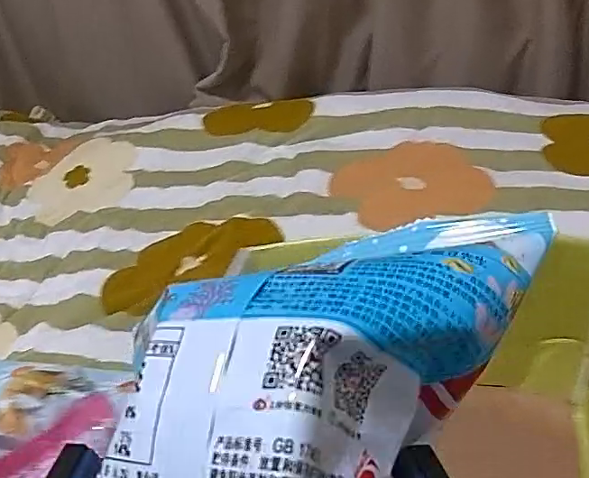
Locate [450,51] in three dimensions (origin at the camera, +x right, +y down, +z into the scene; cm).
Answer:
(39.3, -47.5, 129.4)

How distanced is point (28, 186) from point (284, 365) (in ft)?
4.33

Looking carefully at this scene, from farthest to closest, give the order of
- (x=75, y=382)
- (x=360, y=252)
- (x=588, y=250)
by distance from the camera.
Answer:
(x=75, y=382), (x=588, y=250), (x=360, y=252)

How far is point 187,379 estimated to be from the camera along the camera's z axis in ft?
0.27

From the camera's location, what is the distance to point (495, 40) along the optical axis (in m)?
1.26

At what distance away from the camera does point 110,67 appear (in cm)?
151.6

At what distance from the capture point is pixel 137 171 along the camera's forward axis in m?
1.16

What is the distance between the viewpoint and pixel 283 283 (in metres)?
0.10

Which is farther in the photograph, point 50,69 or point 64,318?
point 50,69

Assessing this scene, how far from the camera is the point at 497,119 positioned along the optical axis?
3.570ft

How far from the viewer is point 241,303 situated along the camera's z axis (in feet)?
0.30

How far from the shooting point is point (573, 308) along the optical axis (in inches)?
13.22

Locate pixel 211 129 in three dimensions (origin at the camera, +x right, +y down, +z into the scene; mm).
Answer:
(-186, -255, 1246)

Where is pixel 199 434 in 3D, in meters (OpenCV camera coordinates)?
(-0.014, 0.029, 0.077)

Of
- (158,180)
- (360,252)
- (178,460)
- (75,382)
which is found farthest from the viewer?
(158,180)

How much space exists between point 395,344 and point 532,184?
917 mm

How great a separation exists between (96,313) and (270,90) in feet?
2.76

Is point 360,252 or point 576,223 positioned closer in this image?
point 360,252

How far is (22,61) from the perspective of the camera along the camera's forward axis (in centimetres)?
156.6

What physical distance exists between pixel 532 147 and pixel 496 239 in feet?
3.31

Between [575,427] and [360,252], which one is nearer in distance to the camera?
[360,252]

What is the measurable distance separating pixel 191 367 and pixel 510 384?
350 mm
